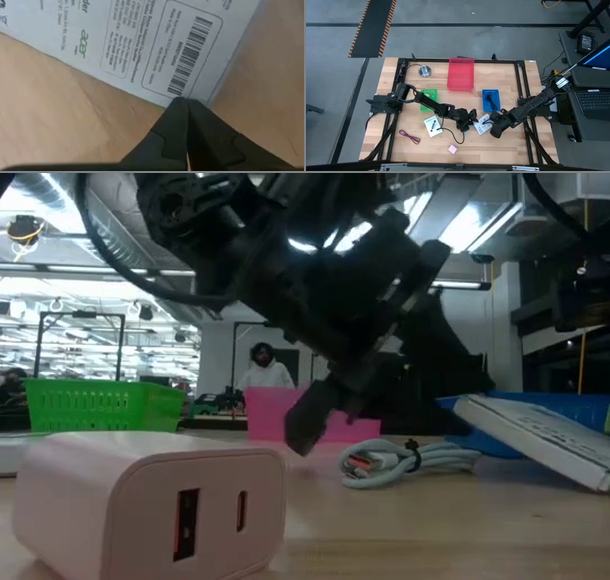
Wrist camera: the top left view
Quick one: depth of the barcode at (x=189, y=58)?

Roughly 94 mm

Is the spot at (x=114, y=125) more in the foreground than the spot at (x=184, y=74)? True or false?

False

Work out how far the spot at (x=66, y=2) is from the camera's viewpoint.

Roughly 99 mm

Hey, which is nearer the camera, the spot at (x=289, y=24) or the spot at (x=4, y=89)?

The spot at (x=289, y=24)

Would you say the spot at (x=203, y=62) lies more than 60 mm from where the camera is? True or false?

True

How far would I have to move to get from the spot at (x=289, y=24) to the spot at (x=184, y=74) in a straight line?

Roughly 50 mm

